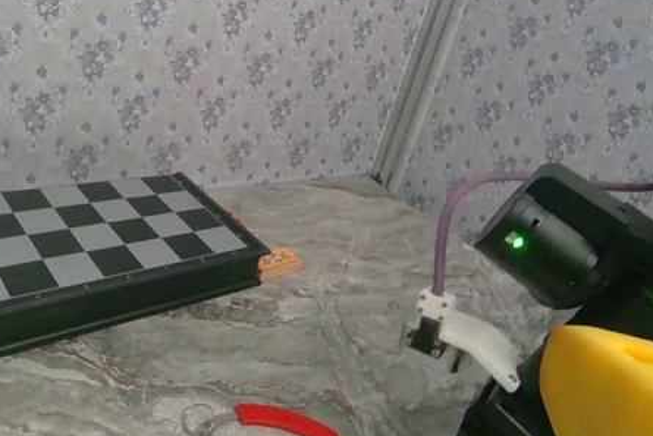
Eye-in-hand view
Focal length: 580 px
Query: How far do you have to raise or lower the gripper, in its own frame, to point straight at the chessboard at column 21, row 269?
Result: down by 22.7 cm
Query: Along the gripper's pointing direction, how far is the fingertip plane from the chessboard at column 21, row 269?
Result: 31.7 cm
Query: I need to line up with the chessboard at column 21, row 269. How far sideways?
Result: left by 18.9 cm
